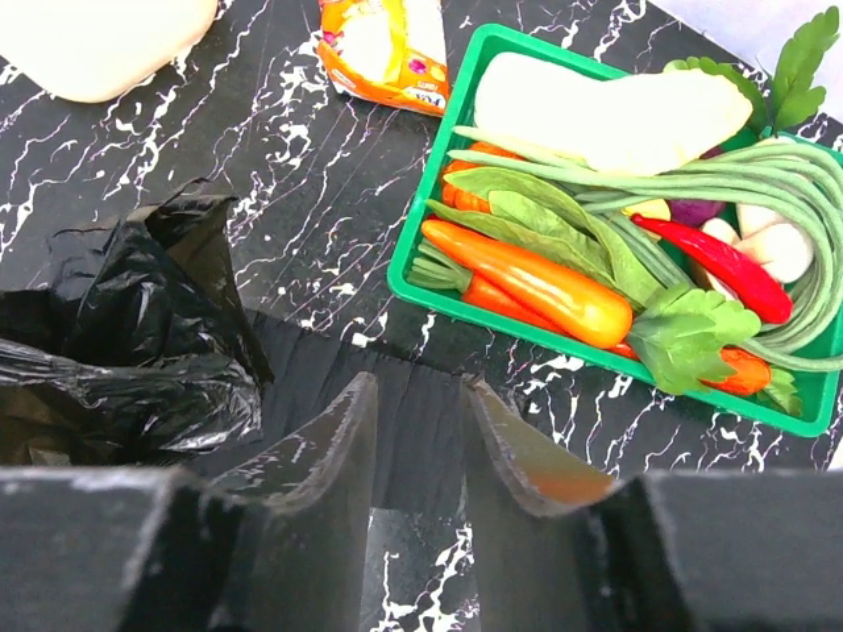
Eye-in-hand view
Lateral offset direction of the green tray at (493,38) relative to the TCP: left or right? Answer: Right
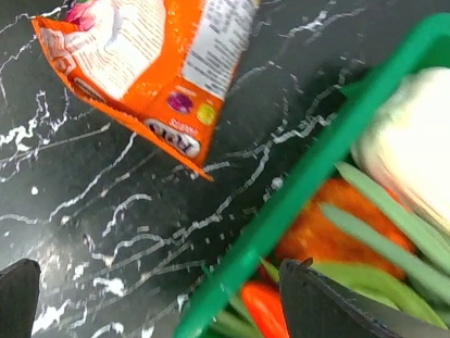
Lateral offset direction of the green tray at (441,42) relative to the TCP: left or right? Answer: Right
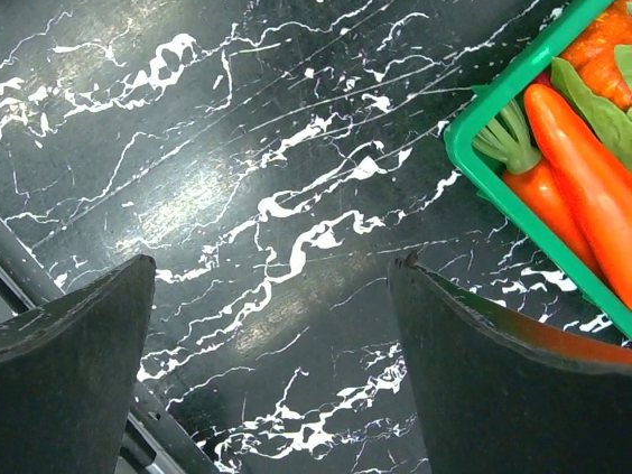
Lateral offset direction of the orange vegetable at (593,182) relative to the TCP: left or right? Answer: Right
